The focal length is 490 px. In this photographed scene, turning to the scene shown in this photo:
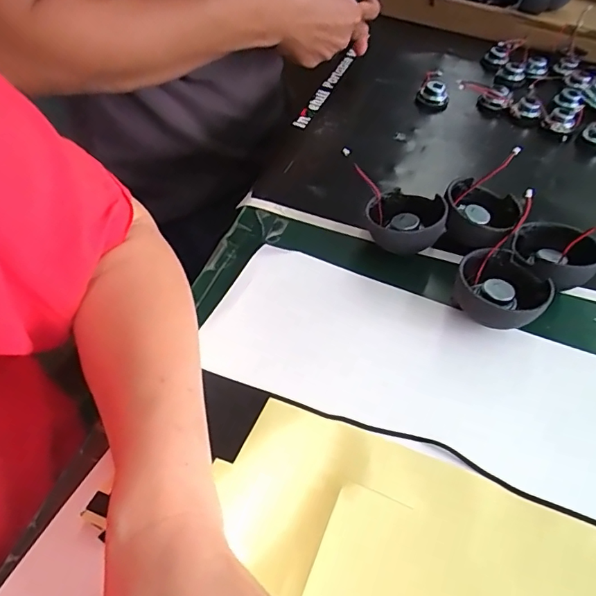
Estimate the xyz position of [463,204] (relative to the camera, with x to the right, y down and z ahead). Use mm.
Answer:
(141, -80, 416)

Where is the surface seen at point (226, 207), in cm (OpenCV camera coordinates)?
(-9.2, -11.7, 63.2)

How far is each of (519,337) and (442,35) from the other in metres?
0.561

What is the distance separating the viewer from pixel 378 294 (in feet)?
1.222

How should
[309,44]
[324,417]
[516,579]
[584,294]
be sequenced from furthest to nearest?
[309,44], [584,294], [324,417], [516,579]

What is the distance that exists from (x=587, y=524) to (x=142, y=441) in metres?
0.235

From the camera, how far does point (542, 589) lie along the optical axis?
24.1cm

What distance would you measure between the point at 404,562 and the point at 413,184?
32.7 centimetres

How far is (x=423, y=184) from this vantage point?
0.460 metres

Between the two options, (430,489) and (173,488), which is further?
(430,489)

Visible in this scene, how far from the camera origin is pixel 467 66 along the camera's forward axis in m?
0.654

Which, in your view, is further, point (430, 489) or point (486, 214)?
point (486, 214)

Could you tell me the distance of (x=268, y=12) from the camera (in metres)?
0.478

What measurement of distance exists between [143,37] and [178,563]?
43.6cm

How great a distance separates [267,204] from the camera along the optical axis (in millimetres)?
426

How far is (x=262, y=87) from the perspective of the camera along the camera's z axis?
0.626 m

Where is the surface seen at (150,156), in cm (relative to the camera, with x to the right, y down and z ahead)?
(-18.3, -17.6, 60.6)

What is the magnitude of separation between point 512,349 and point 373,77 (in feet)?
1.367

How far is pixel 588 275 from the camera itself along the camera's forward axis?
34.8 cm

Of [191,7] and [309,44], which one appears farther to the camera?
[309,44]

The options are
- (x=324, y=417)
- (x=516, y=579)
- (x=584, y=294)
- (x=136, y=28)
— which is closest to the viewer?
(x=516, y=579)

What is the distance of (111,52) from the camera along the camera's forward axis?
43.8cm

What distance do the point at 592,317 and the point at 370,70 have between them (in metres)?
0.420
